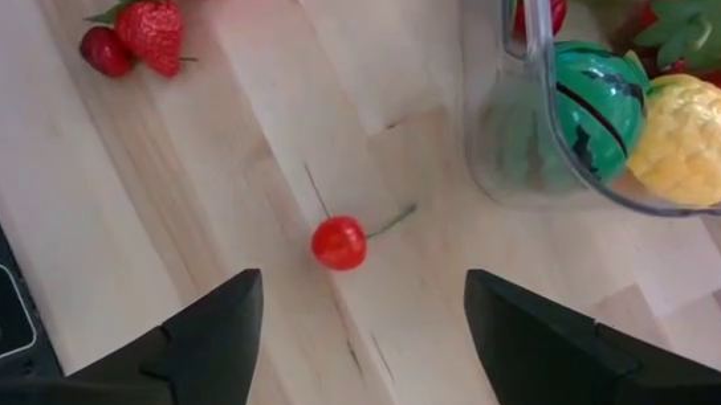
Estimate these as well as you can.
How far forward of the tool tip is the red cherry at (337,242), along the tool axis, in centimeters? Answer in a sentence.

For the fingertips to be even with the red cherry at (337,242), the arm must advance 8.3 cm.

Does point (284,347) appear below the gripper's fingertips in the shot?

Yes.

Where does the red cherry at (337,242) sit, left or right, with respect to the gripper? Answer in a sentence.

To center on the red cherry at (337,242), the arm must translate left.

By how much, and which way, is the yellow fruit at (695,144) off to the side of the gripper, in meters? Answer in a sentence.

The side offset from the fingertips to the yellow fruit at (695,144) works out to 0.130 m to the right.

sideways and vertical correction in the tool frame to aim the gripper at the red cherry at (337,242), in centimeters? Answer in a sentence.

To line the gripper up with the red cherry at (337,242) in its own frame, it should move 1.0 cm to the left and 2.5 cm down.

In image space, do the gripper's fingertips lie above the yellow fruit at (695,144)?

No.

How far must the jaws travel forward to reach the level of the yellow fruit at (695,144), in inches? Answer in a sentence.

The axial distance from the jaws to the yellow fruit at (695,144) is 2.8 in.

